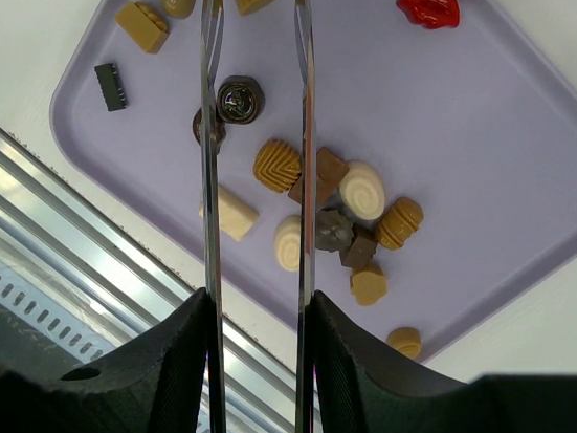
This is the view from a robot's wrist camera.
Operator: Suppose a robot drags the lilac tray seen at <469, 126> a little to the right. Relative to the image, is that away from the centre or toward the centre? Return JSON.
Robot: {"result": "away from the centre"}
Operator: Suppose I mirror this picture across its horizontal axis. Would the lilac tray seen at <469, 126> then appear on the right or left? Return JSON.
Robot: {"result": "right"}
